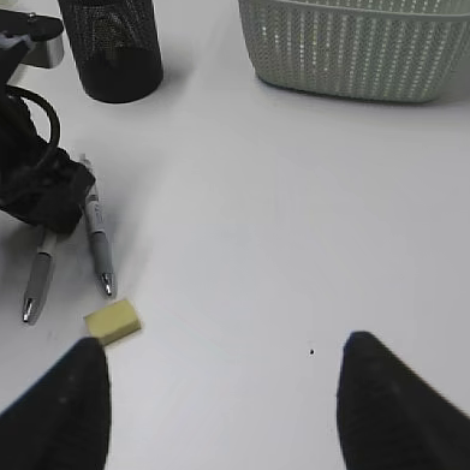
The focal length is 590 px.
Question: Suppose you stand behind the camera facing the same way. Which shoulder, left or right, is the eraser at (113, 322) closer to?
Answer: left

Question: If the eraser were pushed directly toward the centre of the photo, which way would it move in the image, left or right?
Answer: right

